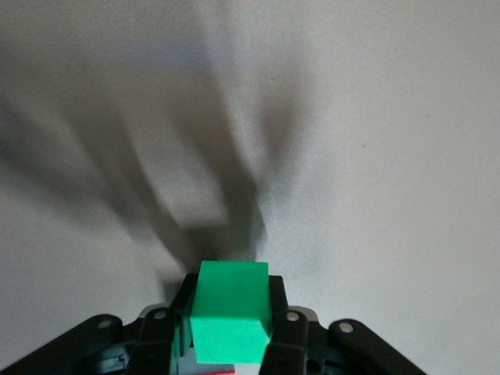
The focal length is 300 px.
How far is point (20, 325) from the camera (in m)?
0.17
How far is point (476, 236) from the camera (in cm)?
18.7
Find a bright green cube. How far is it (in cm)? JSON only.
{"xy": [231, 305], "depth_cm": 12.7}
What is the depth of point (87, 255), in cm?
14.9
